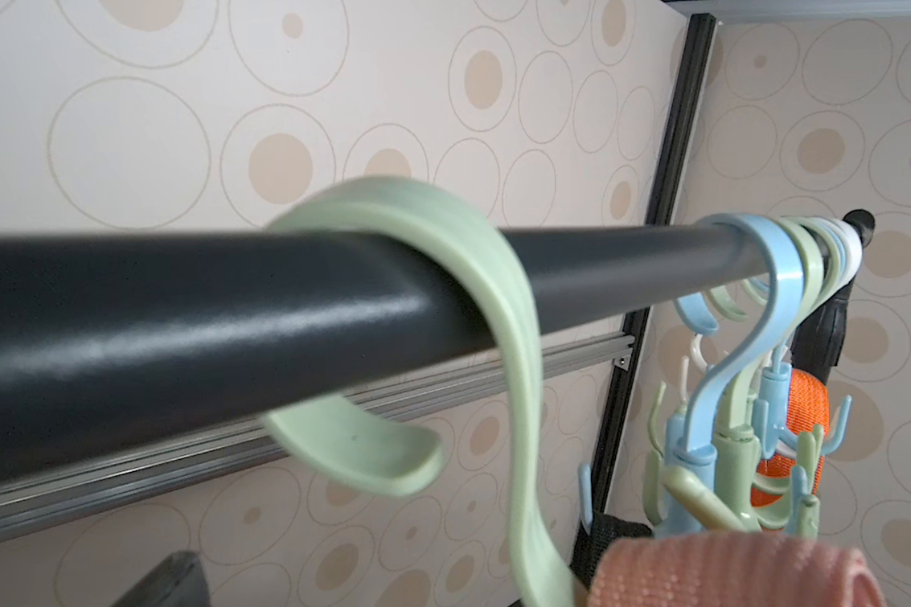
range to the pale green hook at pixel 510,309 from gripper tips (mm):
51
